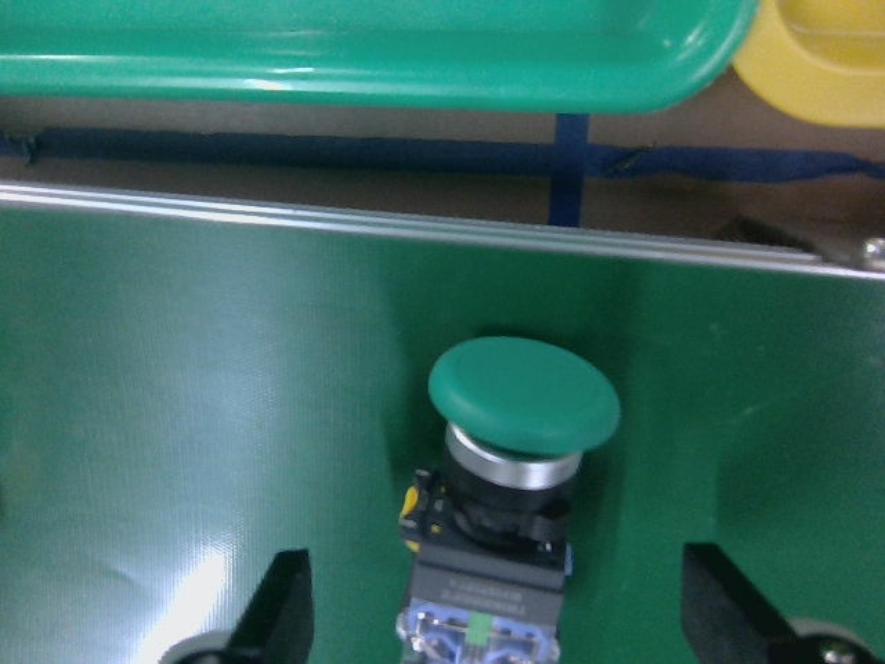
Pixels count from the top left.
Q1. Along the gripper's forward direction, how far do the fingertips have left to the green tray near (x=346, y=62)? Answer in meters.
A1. In the pointing direction, the distance still to close between the jaws and the green tray near (x=346, y=62) is 0.025 metres.

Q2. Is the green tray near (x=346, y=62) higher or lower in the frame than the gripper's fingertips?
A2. In the frame, the green tray near (x=346, y=62) appears higher than the gripper's fingertips.

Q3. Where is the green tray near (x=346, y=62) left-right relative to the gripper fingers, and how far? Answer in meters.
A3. Taken left-right from the claw, the green tray near (x=346, y=62) is located 0.038 metres left.

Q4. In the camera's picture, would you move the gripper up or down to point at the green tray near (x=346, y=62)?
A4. To point right at the green tray near (x=346, y=62), the image-frame shift for the gripper is up.

